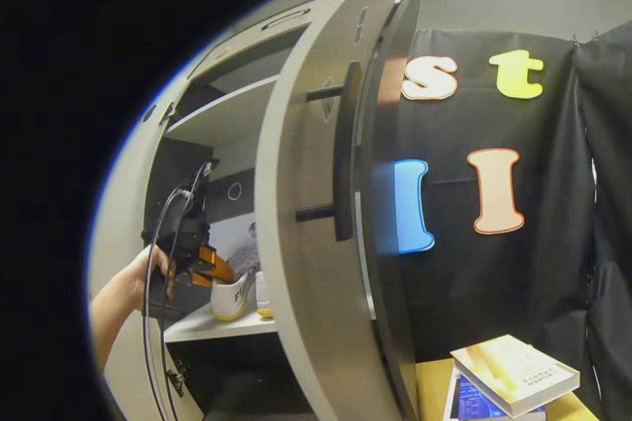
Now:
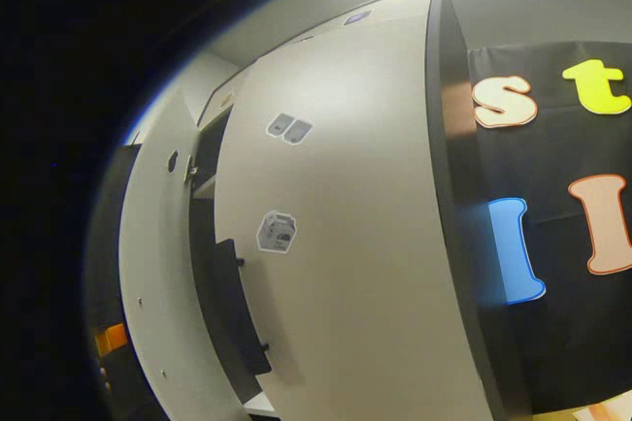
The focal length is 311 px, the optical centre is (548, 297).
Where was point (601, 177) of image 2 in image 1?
[498, 150]
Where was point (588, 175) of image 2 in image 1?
[488, 147]
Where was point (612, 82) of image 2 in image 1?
[530, 71]
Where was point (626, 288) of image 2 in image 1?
[508, 249]
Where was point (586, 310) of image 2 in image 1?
[469, 265]
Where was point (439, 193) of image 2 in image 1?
[365, 137]
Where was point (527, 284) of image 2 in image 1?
[418, 236]
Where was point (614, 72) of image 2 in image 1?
[535, 62]
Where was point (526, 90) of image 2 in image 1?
[453, 70]
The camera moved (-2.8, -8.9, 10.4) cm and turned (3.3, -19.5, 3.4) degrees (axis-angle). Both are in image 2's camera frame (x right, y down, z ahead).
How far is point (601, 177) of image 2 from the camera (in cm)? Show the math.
Same point in image 1: (498, 150)
Lens distortion: too large to triangulate
Estimated depth ≈ 79.2 cm
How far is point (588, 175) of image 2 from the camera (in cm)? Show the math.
Same point in image 1: (488, 147)
Lens distortion: too large to triangulate
Estimated depth ≈ 78.5 cm
